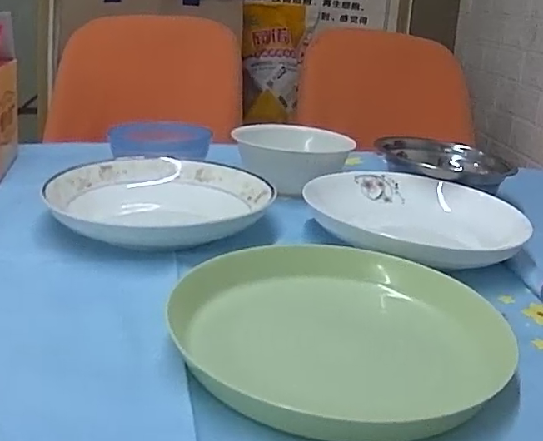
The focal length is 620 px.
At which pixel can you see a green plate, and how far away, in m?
(341,338), 0.326 m

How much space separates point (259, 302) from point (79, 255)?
0.132 meters

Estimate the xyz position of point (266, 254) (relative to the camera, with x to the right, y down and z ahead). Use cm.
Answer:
(-0.3, 2.1, 38.4)

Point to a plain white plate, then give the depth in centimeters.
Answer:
(416, 217), 52.2 centimeters

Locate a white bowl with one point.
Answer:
[293,155]

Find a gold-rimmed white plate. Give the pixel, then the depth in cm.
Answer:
[158,200], 49.6 cm

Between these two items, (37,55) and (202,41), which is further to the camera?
(37,55)

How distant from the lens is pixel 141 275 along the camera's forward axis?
37.8 centimetres

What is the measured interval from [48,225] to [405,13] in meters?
1.386

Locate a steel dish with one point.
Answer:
[445, 163]

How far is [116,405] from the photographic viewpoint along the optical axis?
0.820ft

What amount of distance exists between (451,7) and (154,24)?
88.7cm

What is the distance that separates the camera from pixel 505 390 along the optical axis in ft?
0.951

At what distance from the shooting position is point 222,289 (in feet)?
1.180

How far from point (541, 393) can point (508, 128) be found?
3.786 feet

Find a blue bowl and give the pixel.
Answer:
[160,140]

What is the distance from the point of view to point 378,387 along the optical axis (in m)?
0.284

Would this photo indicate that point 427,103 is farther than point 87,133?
Yes

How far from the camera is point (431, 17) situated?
1606mm

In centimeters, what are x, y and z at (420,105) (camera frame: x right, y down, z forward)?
(29.6, -23.5, 120.5)

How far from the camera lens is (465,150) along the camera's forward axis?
0.626 meters

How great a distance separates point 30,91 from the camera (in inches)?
62.22

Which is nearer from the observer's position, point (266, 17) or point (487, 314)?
point (487, 314)
